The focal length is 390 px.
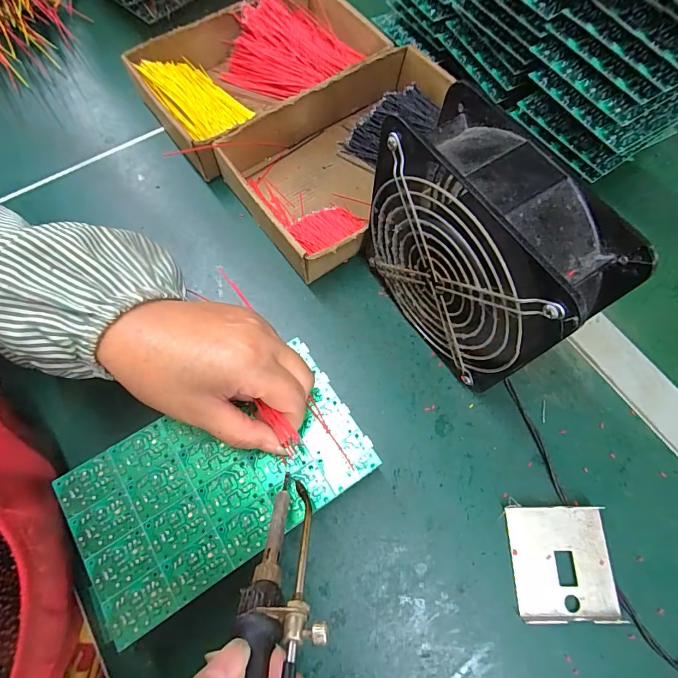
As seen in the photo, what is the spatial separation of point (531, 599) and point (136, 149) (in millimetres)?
516

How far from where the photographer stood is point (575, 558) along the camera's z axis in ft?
0.871

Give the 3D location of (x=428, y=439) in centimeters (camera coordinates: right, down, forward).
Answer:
(6.8, 7.6, 29.5)

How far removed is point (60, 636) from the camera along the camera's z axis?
0.680 ft

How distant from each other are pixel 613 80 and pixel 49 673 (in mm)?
530

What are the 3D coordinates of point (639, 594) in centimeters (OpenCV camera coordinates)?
(20.1, 17.1, 26.0)

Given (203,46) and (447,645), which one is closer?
(447,645)

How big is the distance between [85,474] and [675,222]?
547 mm

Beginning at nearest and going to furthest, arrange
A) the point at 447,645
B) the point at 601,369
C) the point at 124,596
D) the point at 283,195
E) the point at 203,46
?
the point at 124,596
the point at 447,645
the point at 601,369
the point at 283,195
the point at 203,46

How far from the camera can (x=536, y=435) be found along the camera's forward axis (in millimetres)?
295

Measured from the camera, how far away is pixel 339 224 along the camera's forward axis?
35.0cm

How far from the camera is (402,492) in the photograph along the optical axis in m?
0.282

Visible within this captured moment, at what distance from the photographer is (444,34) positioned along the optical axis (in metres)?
0.418

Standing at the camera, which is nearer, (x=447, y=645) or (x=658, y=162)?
(x=447, y=645)

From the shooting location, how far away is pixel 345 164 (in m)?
0.387

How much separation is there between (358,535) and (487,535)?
90 millimetres

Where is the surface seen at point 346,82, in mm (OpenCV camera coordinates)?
(8, -250, 380)

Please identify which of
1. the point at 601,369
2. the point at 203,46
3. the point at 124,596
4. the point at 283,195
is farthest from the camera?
the point at 203,46

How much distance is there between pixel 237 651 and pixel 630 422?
0.313 metres

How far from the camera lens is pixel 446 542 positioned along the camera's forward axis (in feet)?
0.886

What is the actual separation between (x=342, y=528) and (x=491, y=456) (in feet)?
0.401

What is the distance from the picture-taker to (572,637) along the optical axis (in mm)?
251

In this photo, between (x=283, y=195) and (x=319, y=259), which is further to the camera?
(x=283, y=195)
